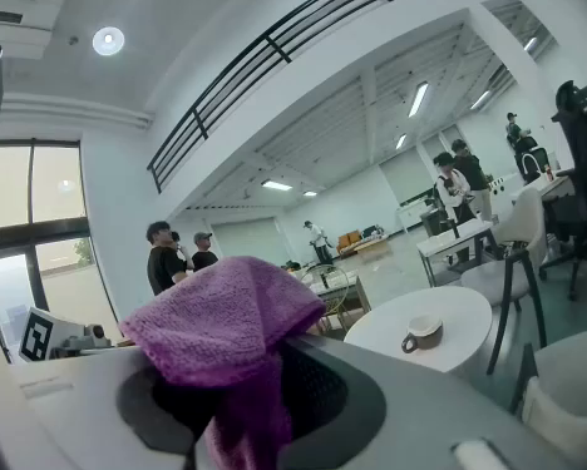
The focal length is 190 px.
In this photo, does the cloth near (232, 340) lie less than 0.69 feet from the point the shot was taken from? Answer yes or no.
Yes
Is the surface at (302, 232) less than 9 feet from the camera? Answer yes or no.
No
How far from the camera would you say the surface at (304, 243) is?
16.3 feet
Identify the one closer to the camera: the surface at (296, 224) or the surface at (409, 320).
The surface at (409, 320)
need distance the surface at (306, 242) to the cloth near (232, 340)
16.1 feet
